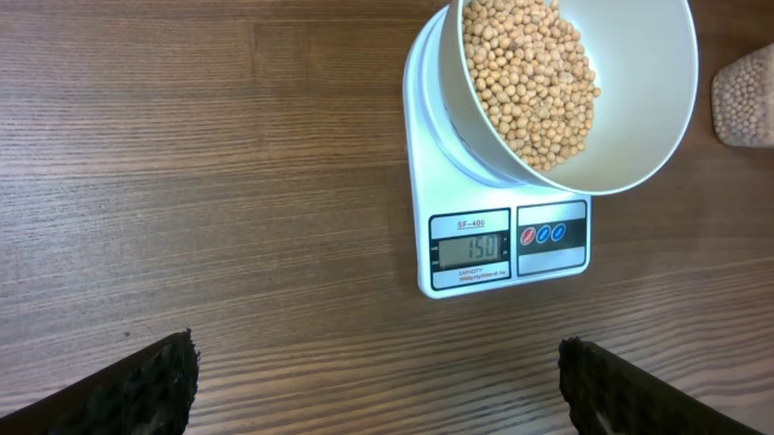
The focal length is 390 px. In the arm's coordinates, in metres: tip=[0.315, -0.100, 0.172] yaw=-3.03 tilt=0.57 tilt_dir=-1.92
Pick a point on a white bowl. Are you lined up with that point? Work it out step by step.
White bowl: at (637, 40)
Spot straight below the gripper: (313, 278)
Offset right in the image ≈ 0.209 m
Offset up in the image ≈ 0.164 m
Image right, in the arm's axes = (cos(yaw), sin(yaw)) = (cos(-3.03), sin(-3.03)) = (-0.994, -0.111)
Image up, in the arm's axes = (-sin(yaw), cos(yaw)) = (0.111, -0.994)
Move = offset right · image right + offset up · image up = 0.209 · (-0.994, -0.111) + 0.164 · (0.111, -0.994) = (-0.190, -0.186) m
Goal = tip + move = (0.315, -0.100) + (-0.190, -0.186) = (0.125, -0.286) m
Length of the move = √((-0.190)² + (-0.186)²) = 0.266 m
Lined up (within 0.02 m)? 0.266 ≥ 0.02, so no
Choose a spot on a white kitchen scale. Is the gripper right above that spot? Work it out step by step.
White kitchen scale: at (501, 227)
Spot straight below the gripper: (313, 278)
Offset right in the image ≈ 0.136 m
Offset up in the image ≈ 0.036 m
Image right, in the arm's axes = (cos(yaw), sin(yaw)) = (cos(-3.03), sin(-3.03)) = (-0.994, -0.111)
Image up, in the arm's axes = (-sin(yaw), cos(yaw)) = (0.111, -0.994)
Move = offset right · image right + offset up · image up = 0.136 · (-0.994, -0.111) + 0.036 · (0.111, -0.994) = (-0.131, -0.051) m
Goal = tip + move = (0.315, -0.100) + (-0.131, -0.051) = (0.184, -0.151) m
Length of the move = √((-0.131)² + (-0.051)²) = 0.141 m
Lined up (within 0.02 m)? 0.141 ≥ 0.02, so no
